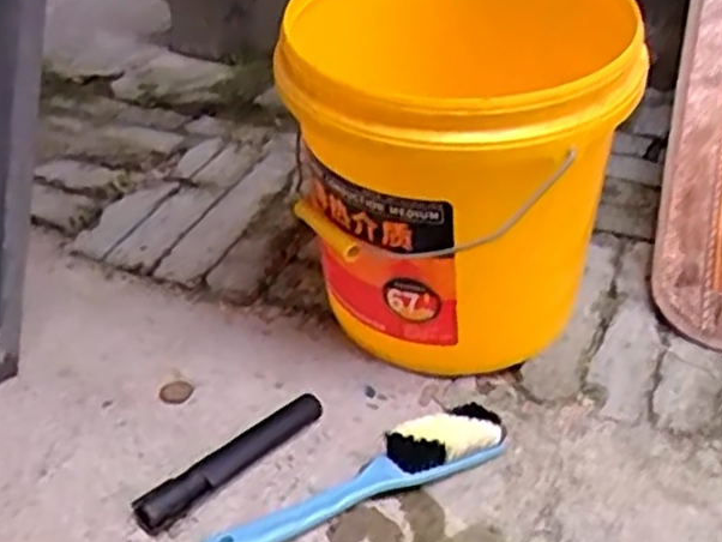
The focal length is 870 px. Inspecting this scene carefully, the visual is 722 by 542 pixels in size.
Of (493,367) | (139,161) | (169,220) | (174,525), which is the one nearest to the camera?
(174,525)

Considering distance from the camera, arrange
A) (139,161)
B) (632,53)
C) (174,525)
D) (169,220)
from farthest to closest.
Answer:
(139,161) > (169,220) > (632,53) > (174,525)

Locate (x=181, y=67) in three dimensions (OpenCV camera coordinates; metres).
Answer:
(-0.253, -0.287, 1.236)

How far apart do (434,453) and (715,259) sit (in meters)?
0.343

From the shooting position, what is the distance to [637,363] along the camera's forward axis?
0.721 metres

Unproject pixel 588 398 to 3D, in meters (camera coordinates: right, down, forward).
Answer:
(0.182, 0.102, 0.699)

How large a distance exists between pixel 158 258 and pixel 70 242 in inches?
3.96

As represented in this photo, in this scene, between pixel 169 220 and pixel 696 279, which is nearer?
pixel 696 279

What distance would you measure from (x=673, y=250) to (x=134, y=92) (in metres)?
0.737

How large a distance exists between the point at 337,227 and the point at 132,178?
1.276 feet

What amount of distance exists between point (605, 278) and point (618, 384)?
14.2 centimetres

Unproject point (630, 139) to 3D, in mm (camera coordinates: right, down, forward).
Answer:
(312, -152, 999)

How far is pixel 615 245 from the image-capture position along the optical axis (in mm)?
847

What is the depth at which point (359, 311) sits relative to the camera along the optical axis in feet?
2.367

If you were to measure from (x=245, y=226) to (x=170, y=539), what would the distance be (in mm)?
389

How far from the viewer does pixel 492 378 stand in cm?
72.1

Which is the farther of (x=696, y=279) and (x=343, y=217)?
(x=696, y=279)

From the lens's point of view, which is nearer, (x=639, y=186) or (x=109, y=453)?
(x=109, y=453)

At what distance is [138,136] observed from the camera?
3.488 feet

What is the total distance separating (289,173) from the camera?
965mm

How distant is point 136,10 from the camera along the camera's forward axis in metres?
1.458

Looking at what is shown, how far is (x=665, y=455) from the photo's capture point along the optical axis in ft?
2.128

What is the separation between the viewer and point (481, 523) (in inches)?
23.53
